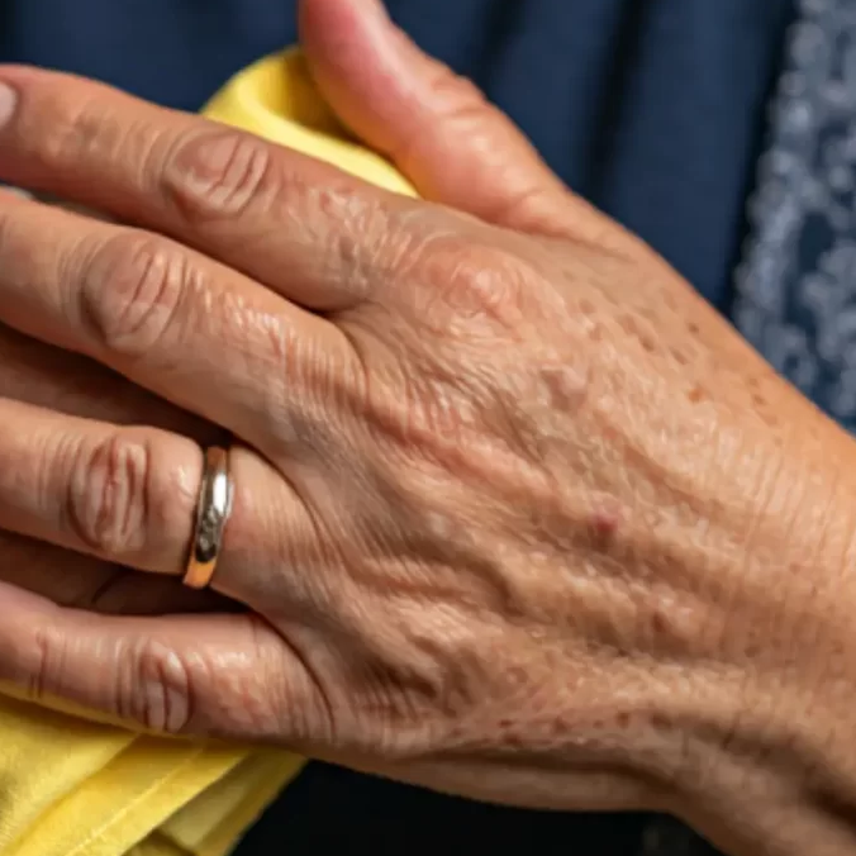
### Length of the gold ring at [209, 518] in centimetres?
2.2cm

